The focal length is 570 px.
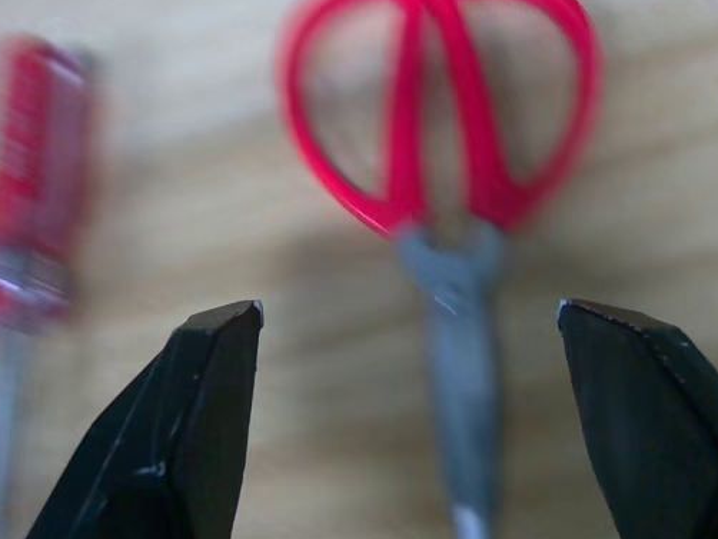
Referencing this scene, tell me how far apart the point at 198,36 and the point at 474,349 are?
5.20 inches

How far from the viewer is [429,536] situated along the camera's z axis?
12.0 centimetres

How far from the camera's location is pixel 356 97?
6.45 inches

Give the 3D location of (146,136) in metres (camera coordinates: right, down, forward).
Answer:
(-0.064, -0.040, 0.172)

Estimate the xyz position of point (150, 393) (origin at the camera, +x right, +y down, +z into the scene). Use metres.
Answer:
(-0.026, 0.016, 0.071)

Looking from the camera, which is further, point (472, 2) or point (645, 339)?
point (472, 2)

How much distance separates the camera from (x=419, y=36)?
16.2 cm

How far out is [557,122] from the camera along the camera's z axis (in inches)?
5.92

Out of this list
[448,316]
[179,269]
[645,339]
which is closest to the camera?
[645,339]

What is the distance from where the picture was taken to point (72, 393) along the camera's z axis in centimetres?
14.7

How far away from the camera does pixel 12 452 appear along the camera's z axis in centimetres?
14.3

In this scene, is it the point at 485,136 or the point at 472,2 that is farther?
the point at 472,2

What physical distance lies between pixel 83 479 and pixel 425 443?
0.080m

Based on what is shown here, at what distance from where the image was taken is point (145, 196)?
0.164 m

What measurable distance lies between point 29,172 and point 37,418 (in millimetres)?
65

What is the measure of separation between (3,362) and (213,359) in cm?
10.7

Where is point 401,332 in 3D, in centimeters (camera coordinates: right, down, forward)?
(1.0, 1.5, 13.7)

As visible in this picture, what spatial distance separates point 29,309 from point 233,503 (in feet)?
0.310

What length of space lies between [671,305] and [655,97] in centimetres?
5.7

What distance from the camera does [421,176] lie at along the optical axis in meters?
0.151

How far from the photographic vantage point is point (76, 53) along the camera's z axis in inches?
7.41

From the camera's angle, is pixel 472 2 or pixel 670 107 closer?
pixel 670 107

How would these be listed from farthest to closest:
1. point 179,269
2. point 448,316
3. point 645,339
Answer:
1. point 179,269
2. point 448,316
3. point 645,339
